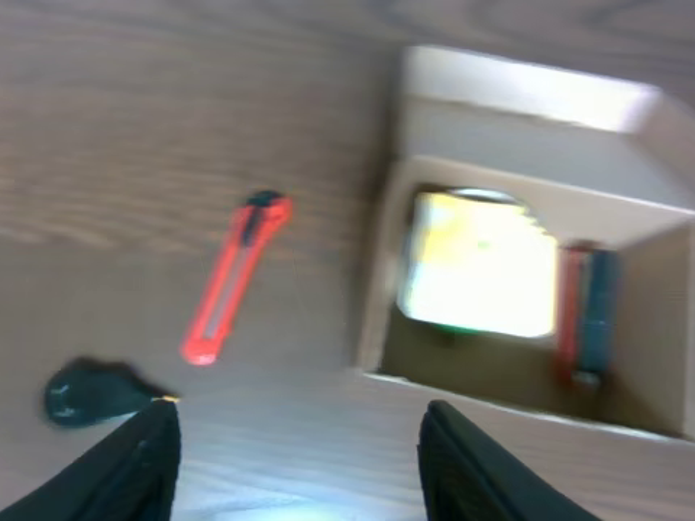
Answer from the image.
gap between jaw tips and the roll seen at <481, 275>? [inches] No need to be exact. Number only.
8

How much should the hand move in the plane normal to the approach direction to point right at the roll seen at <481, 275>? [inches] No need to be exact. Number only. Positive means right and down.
(4, 2)

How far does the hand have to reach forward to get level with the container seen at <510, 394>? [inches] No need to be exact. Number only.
8

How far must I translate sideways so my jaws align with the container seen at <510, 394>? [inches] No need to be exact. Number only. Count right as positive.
6

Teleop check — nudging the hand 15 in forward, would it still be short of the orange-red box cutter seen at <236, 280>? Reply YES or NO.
NO

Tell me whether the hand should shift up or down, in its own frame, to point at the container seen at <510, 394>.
down

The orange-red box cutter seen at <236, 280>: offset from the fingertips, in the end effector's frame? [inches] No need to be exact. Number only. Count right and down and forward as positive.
(-2, 4, 10)

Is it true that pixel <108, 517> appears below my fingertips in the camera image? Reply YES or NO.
YES

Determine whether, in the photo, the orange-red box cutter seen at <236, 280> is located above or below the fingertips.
above

